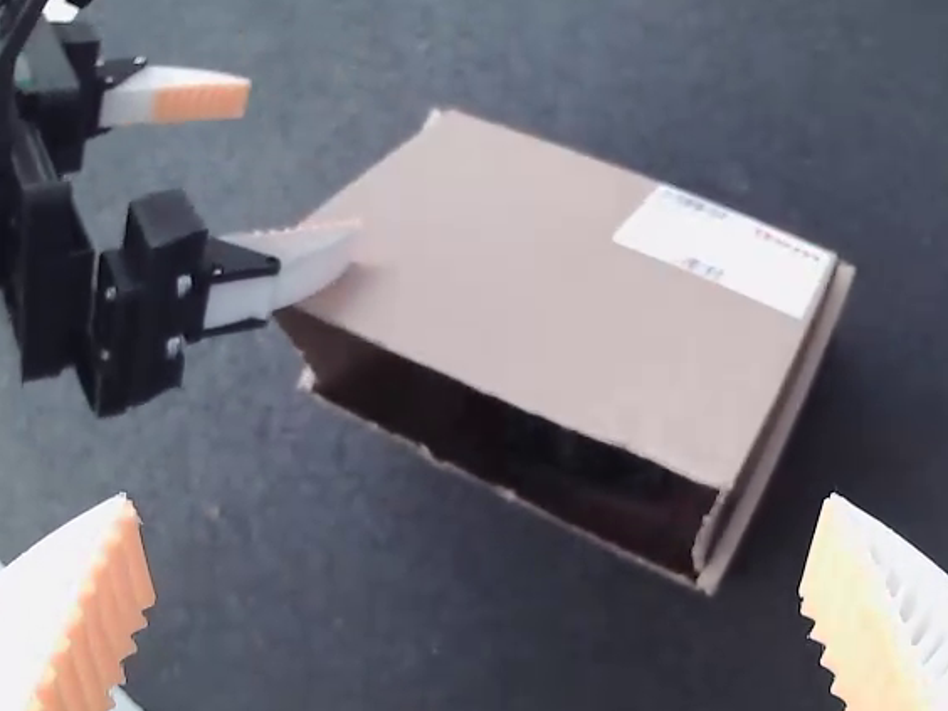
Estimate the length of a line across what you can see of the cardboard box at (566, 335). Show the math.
Actual size ≈ 16.0 cm
Opposite edges: (358, 246), (789, 431)
Apparent size = sqrt((789 - 358)^2 + (431 - 246)^2) = 469 px
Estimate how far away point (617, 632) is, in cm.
38.9
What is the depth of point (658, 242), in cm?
30.8
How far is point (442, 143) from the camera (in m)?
0.35
